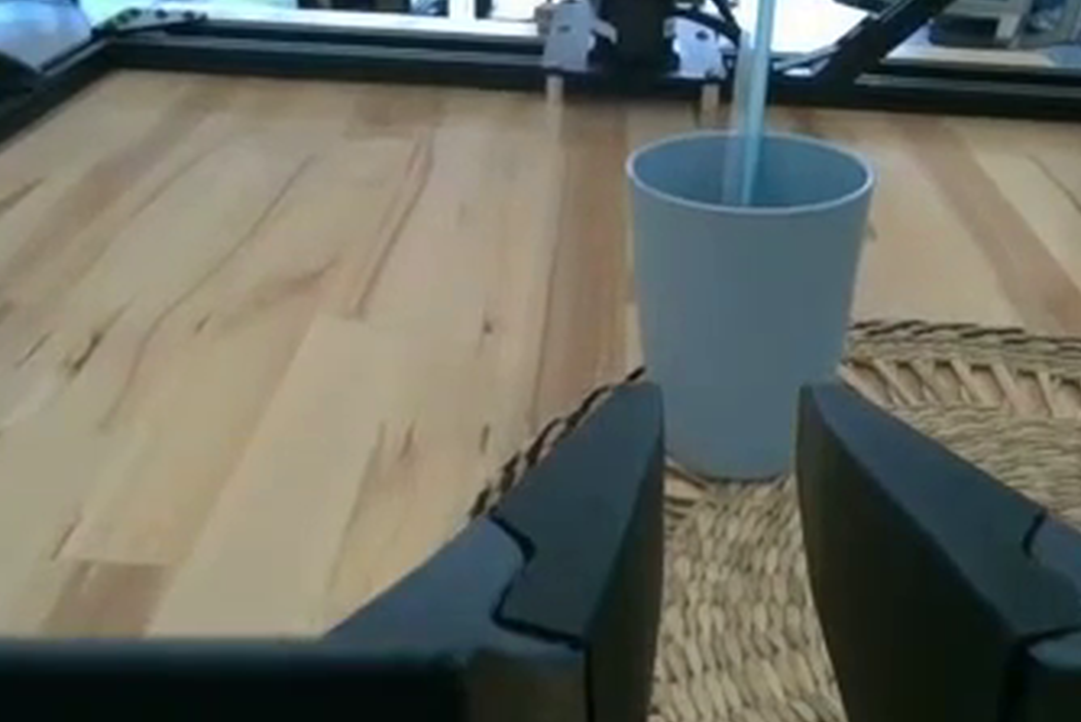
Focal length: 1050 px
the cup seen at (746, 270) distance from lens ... 32 centimeters
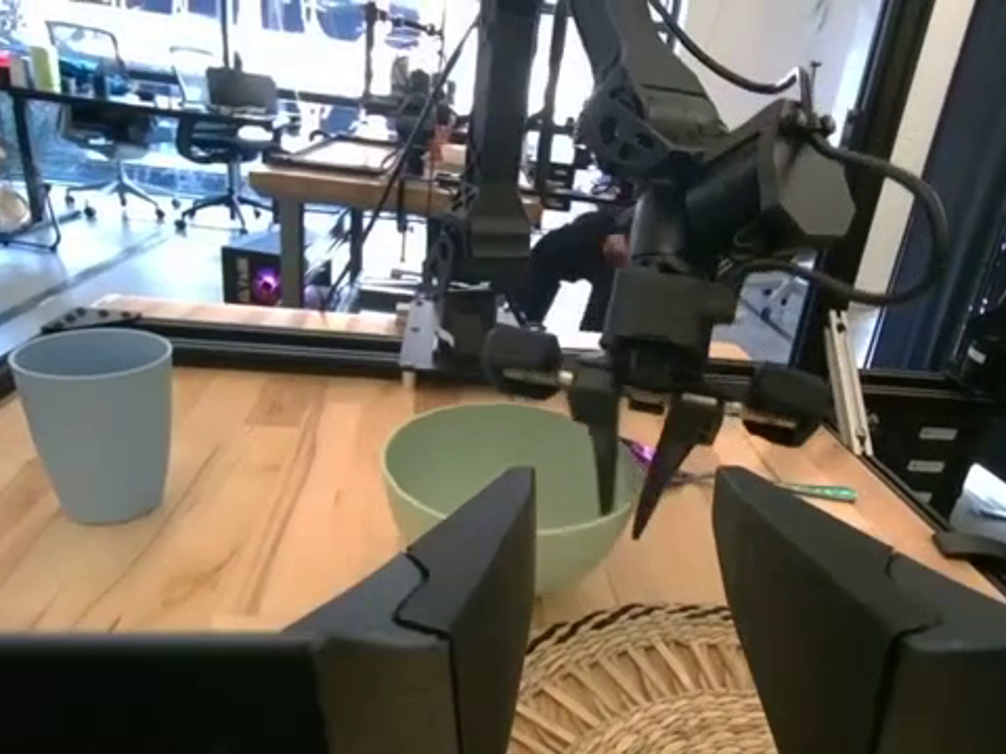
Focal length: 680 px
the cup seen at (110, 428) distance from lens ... 39 centimeters
